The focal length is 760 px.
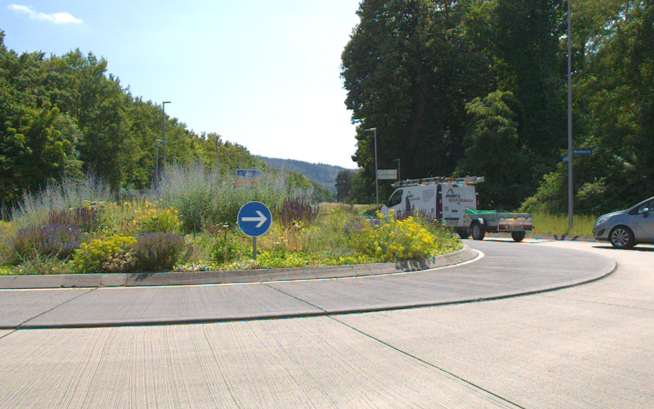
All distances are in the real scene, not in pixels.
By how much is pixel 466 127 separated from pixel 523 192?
6505 mm

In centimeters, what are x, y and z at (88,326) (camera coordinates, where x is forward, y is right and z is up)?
(857, -261, -128)

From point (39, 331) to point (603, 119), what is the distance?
3940 cm

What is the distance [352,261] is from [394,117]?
44773 millimetres

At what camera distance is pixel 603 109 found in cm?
4387

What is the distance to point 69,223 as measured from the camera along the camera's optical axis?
1468 cm

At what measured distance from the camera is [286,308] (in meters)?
9.44

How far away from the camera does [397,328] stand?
27.1 feet

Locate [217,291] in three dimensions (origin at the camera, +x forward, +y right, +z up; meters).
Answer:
(10.99, -1.55, -1.18)

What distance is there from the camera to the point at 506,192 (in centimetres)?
5134

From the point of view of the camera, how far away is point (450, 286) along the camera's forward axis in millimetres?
11352

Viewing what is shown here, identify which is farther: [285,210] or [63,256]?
[285,210]

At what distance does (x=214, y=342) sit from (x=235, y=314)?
1.24 m

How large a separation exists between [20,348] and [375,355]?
3421 millimetres

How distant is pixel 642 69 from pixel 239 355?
4192 centimetres

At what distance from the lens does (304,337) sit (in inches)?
310

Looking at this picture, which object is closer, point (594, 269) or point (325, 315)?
point (325, 315)

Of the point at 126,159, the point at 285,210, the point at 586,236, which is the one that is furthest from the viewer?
the point at 126,159

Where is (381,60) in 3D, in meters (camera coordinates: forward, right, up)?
(57.45, 4.14, 10.39)

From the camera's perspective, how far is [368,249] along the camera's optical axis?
46.4 ft

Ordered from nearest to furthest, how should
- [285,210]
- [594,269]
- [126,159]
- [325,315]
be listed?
[325,315]
[594,269]
[285,210]
[126,159]

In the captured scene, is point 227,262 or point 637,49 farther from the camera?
point 637,49

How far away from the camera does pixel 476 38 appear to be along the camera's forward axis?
58.1 m
